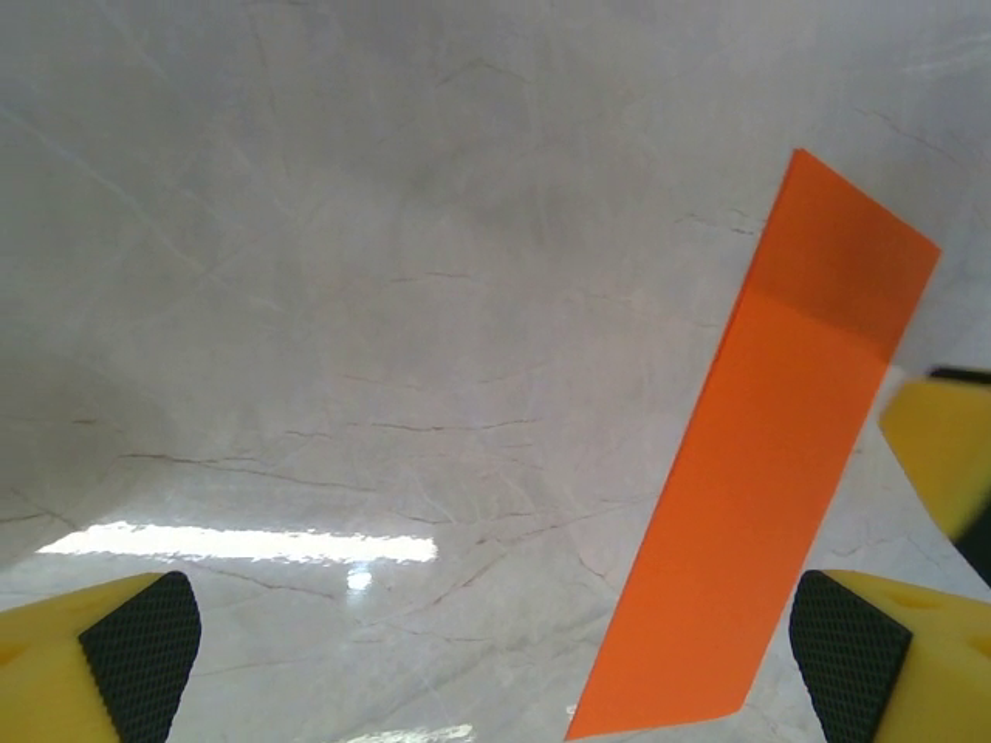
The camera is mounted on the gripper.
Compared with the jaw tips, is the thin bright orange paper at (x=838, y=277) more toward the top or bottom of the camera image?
Top.

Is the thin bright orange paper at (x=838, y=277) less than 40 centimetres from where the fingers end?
Yes.

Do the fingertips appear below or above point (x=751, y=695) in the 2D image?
Above.

